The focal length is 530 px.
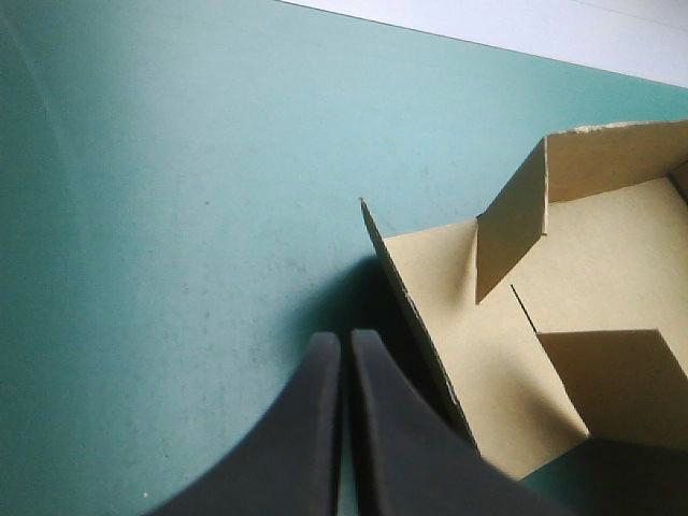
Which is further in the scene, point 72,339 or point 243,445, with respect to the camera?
point 72,339

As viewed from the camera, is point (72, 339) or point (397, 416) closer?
point (397, 416)

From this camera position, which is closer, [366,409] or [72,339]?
[366,409]

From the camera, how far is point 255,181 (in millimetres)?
398

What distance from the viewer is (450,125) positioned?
51.0 cm

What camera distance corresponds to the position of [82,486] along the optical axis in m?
0.26

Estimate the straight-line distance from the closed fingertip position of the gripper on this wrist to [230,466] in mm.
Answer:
53

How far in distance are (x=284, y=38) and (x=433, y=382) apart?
0.33 meters

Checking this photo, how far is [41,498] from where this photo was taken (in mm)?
254

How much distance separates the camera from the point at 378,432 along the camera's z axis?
0.08 metres

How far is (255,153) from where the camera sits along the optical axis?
0.41 m

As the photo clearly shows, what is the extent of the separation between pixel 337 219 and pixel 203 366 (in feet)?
0.49

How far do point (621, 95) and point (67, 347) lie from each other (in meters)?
0.65

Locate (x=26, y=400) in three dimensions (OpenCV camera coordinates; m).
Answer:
(-0.159, 0.086, 0.272)

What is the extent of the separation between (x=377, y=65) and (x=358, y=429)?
18.17 inches

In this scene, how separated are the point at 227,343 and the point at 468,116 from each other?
0.33 metres

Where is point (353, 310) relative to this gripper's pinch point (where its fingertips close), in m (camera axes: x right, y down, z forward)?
(0.008, 0.023, 0.250)

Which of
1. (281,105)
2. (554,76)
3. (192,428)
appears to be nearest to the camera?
(192,428)

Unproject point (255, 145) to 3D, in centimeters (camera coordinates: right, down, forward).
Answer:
(-6.6, -6.7, 41.4)

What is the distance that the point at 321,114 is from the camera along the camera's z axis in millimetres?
456

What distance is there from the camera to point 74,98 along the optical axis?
37.7 cm

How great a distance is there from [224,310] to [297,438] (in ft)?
0.89

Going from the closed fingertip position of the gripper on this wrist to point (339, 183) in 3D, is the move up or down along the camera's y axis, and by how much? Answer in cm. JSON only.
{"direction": "up", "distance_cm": 7.0}

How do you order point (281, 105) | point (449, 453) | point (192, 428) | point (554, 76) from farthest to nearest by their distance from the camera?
1. point (554, 76)
2. point (281, 105)
3. point (192, 428)
4. point (449, 453)

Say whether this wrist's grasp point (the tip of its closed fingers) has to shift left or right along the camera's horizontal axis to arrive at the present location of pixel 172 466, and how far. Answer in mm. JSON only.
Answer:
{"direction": "left", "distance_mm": 90}

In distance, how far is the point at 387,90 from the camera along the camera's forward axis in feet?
1.64

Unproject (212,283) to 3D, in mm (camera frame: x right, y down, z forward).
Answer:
(-82, 33, 343)
